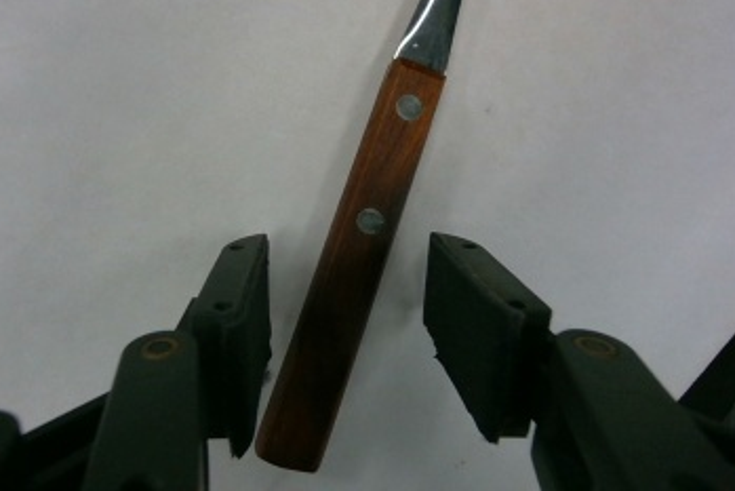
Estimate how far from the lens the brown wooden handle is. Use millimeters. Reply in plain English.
Depth: 105 millimetres.

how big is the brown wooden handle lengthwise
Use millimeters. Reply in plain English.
About 97 millimetres.

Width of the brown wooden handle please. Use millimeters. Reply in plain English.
15 millimetres, roughly.

